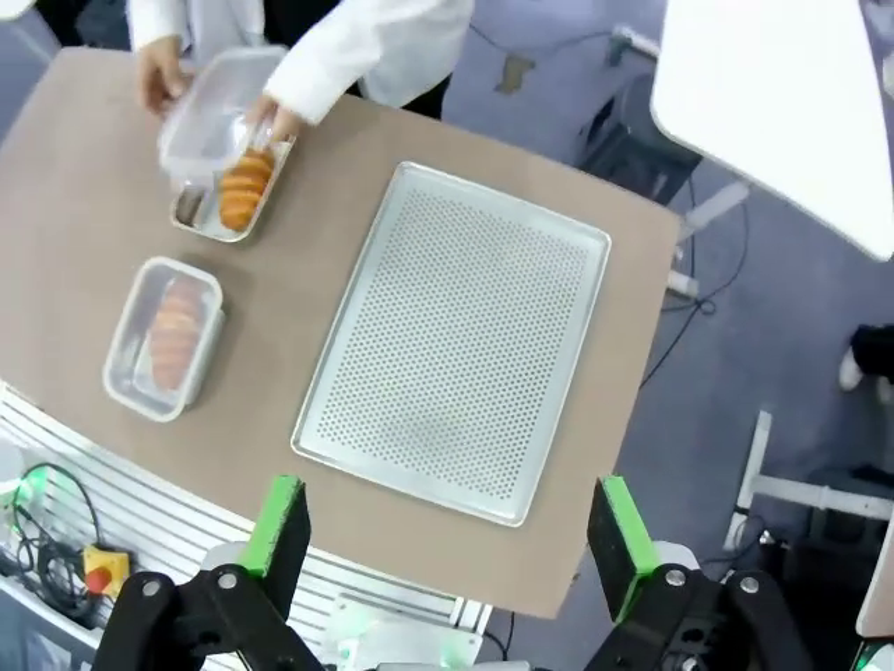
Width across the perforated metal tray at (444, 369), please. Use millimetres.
306 millimetres
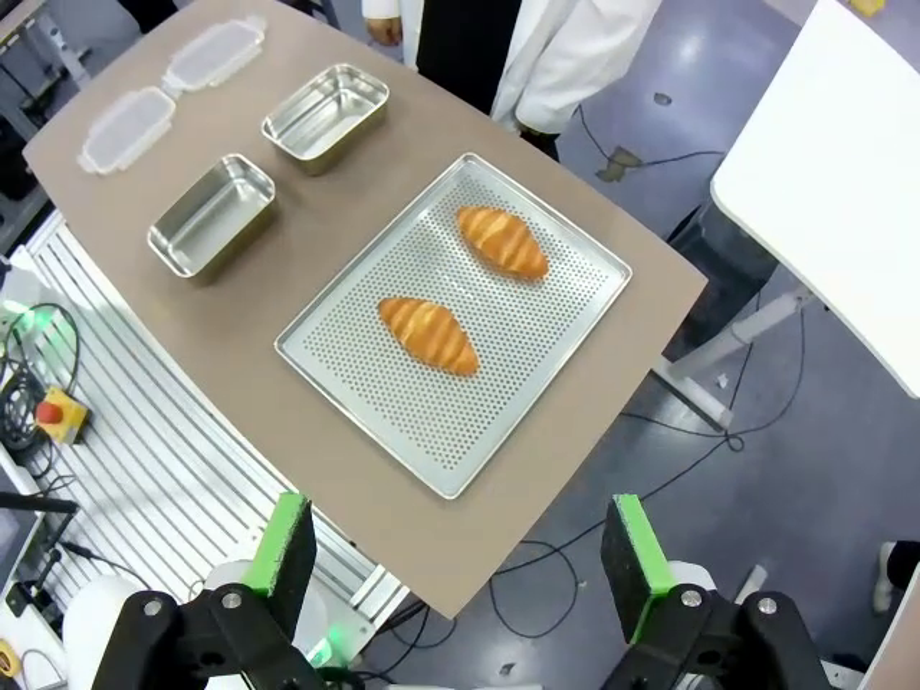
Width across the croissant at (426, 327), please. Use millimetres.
69 millimetres
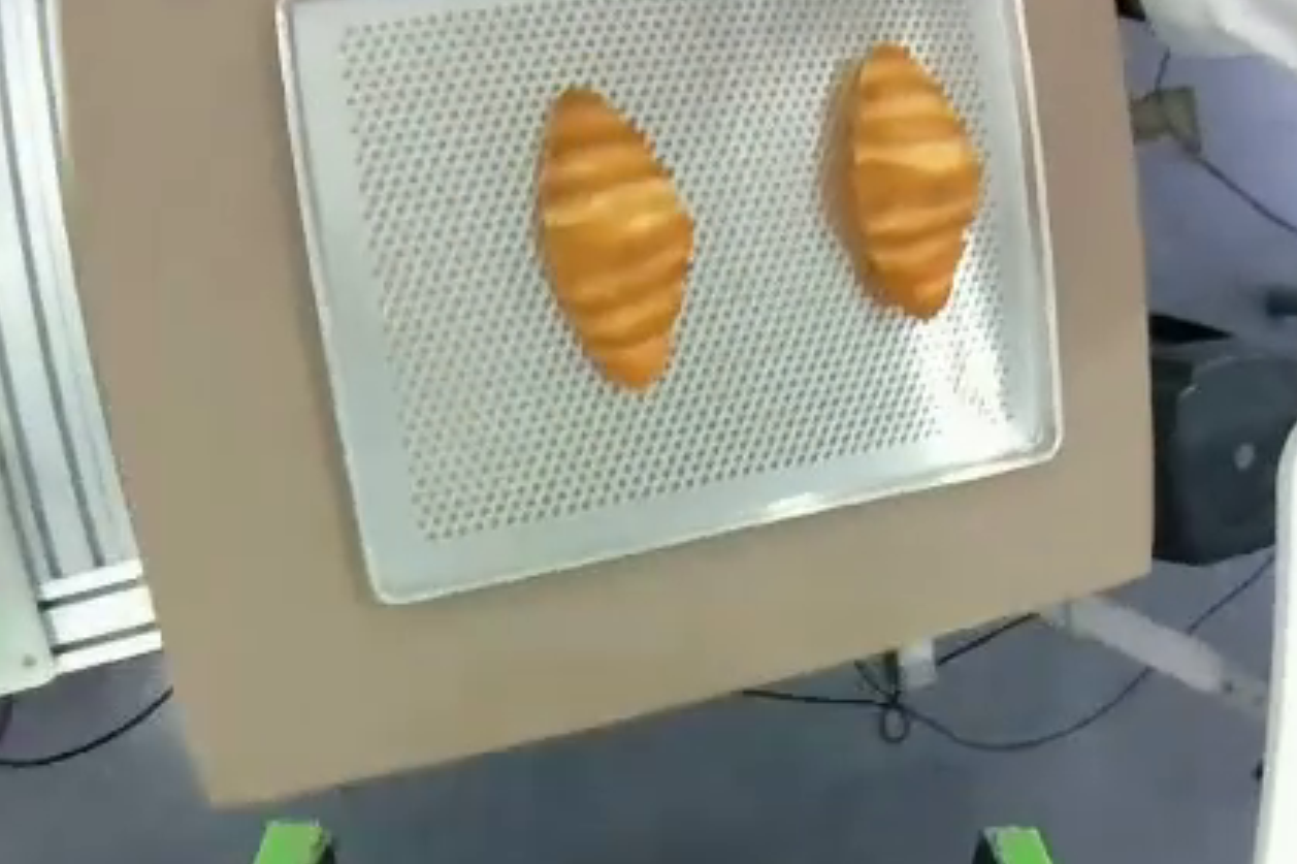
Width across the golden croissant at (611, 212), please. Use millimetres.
71 millimetres
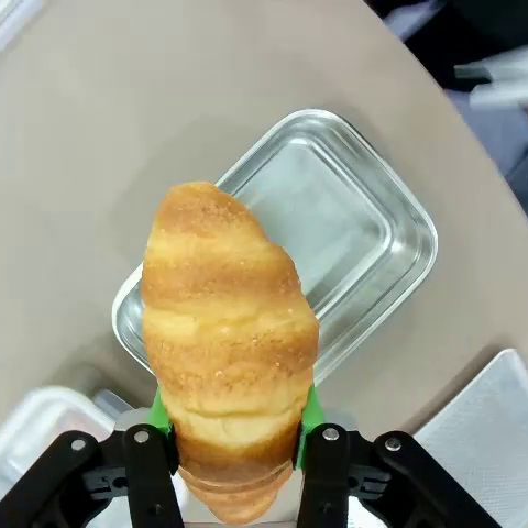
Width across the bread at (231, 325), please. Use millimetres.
50 millimetres
